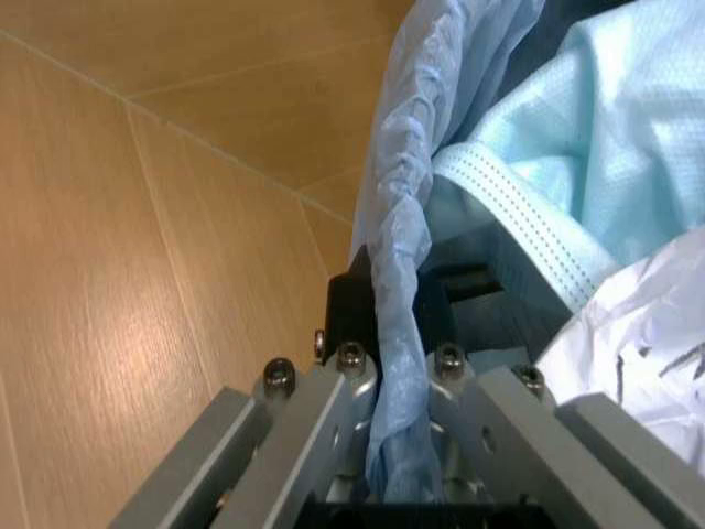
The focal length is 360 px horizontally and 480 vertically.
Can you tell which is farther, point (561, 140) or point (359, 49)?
point (359, 49)

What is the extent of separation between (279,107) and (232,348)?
0.231m

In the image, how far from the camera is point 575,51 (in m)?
0.193

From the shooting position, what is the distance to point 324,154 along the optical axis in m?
0.451

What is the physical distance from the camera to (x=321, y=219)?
426mm

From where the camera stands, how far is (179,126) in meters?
0.402

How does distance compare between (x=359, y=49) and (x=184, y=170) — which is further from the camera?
(x=359, y=49)

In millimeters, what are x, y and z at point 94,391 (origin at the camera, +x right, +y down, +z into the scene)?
(-224, 81, 313)

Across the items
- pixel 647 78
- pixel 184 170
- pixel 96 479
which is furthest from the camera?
pixel 184 170

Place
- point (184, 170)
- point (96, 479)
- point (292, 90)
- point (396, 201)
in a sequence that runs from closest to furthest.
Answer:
1. point (396, 201)
2. point (96, 479)
3. point (184, 170)
4. point (292, 90)

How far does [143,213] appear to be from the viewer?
366mm

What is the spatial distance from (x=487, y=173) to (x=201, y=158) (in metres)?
0.336

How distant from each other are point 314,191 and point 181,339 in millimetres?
191

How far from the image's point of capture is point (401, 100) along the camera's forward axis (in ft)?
0.475

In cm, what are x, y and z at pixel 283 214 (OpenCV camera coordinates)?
(-7.6, -4.6, 41.3)

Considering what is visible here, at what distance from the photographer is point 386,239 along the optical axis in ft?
0.394

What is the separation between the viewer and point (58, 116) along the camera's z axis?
36.6 cm

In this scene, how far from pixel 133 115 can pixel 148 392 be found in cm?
22.5

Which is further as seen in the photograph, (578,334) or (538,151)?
(538,151)

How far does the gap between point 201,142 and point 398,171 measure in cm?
33.9

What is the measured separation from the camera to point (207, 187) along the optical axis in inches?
15.48

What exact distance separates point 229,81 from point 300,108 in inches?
3.45

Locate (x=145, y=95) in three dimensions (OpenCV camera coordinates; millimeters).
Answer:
(-229, -145, 400)
